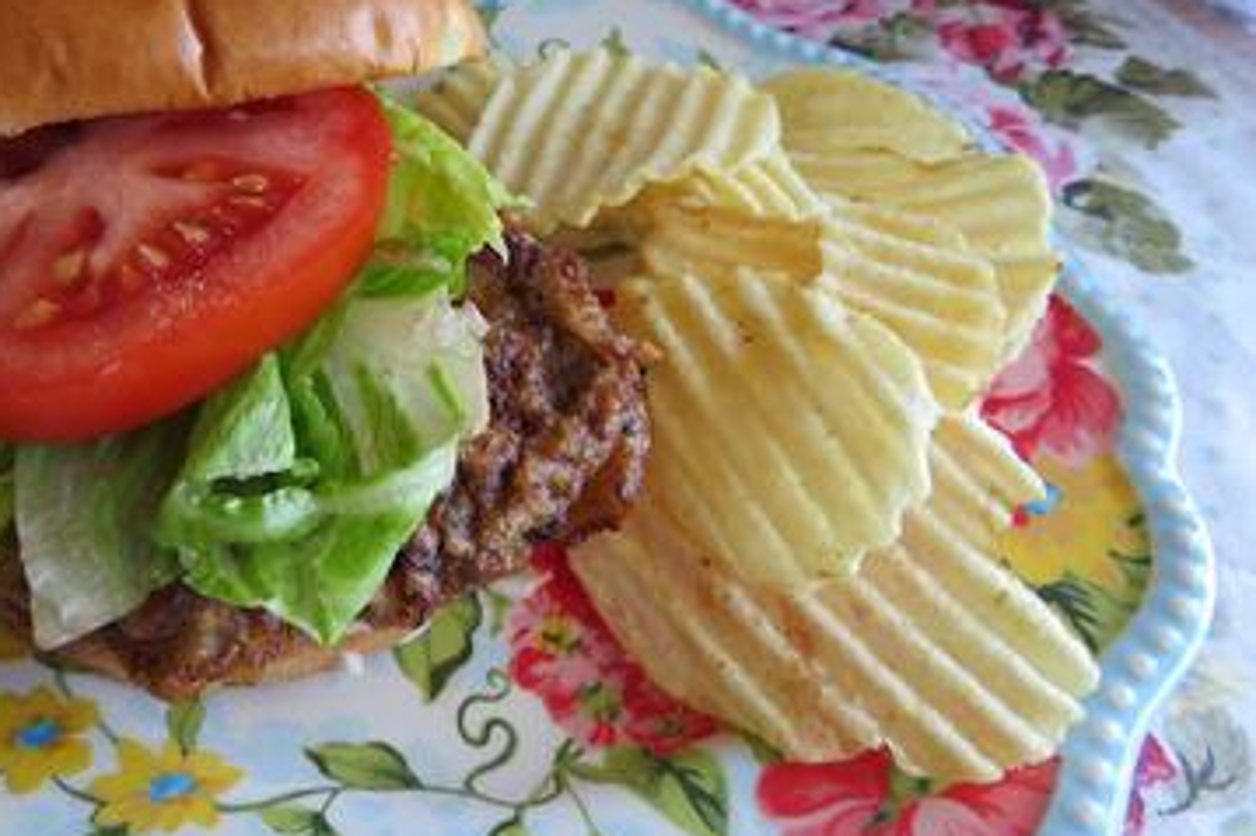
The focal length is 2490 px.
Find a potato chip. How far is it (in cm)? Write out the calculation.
Position in the image: (858, 634)
Edge pixels: (593, 599), (1096, 676)
Apparent size = sqrt((1096 - 593)^2 + (676 - 599)^2) = 509 px
Real size ≈ 7.0 cm
Depth = focal length * real size / apparent size = 2490 * 7.0 / 509 = 34.2 cm
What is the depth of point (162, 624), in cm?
33.0
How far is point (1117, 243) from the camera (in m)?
0.44
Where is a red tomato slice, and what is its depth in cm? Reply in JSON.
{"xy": [89, 264], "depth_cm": 32.0}
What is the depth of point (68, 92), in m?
0.31
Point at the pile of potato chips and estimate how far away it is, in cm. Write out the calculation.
Position in the image: (806, 393)
Edge pixels: (673, 71), (960, 778)
Apparent size = sqrt((960 - 673)^2 + (778 - 71)^2) = 763 px
Real size ≈ 11.0 cm
Depth = focal length * real size / apparent size = 2490 * 11.0 / 763 = 35.9 cm
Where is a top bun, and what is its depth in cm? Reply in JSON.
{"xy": [71, 19], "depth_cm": 31.5}
